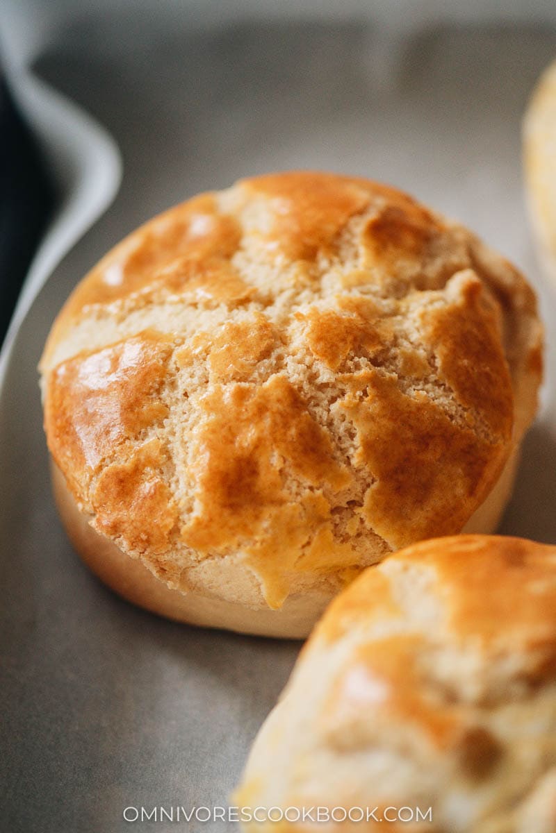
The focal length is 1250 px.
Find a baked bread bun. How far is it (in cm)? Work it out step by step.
Position in the image: (283, 397)
Opposite edges: (62, 501), (525, 280)
Size in the image = √((525 - 62)² + (501 - 280)²) = 513 px
Actual size ≈ 9.3 cm
Distance from the camera = focal length × actual size / size in the image = 1250 × 9.3 / 513 = 22.7 cm
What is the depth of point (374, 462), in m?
0.219
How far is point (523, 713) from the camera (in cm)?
17.7
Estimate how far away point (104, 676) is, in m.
0.237
